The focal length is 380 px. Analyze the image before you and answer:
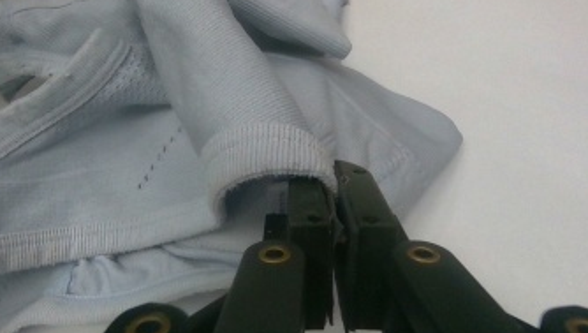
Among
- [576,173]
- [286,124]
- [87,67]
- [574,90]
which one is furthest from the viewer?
[574,90]

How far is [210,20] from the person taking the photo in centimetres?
13.5

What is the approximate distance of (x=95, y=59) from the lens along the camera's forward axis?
160 mm

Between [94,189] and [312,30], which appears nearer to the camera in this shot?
[94,189]

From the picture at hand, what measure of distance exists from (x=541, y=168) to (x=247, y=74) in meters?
0.165

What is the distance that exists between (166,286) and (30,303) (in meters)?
0.051

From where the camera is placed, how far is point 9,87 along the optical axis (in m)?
0.204

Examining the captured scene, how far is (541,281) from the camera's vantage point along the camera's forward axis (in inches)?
6.32

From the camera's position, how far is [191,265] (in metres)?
0.137

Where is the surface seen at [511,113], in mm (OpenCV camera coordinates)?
(125, -30, 221)

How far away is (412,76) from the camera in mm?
241

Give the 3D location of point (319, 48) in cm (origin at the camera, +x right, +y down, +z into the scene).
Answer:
(1.3, -6.2, 20.3)

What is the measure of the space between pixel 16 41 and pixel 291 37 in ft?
0.482

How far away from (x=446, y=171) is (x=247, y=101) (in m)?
0.130

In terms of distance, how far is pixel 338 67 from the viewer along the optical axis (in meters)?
0.220

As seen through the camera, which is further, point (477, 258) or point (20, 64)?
point (20, 64)

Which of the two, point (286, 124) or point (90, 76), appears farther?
point (90, 76)

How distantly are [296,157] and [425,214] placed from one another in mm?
111

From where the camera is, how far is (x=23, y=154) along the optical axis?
143 mm

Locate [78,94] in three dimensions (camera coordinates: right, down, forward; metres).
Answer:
(-0.086, -0.029, 0.150)

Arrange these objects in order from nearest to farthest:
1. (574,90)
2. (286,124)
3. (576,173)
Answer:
(286,124) < (576,173) < (574,90)

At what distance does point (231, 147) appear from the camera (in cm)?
9.7

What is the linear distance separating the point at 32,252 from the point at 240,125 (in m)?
0.097
